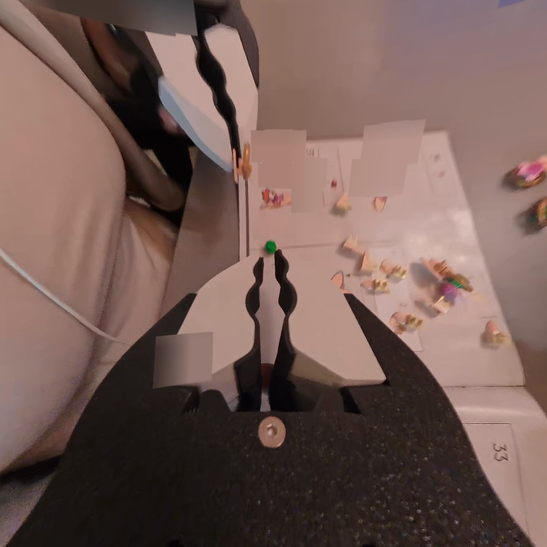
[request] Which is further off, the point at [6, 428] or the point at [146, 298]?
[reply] Ranking the point at [6, 428] and the point at [146, 298] by depth, the farther comes out as the point at [146, 298].
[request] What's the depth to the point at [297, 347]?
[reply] The image puts the point at [297, 347] at a depth of 72 mm.
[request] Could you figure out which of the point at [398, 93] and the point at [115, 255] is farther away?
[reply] Of the point at [398, 93] and the point at [115, 255], the one with the larger depth is the point at [398, 93].
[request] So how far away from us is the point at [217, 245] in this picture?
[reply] In camera coordinates, the point at [217, 245] has a depth of 183 mm.
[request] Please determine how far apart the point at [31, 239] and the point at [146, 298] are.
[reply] Between the point at [31, 239] and the point at [146, 298], the distance is 99 mm.
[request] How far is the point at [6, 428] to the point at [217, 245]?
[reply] In the real scene, the point at [6, 428] and the point at [217, 245] are separated by 140 mm, point to point.
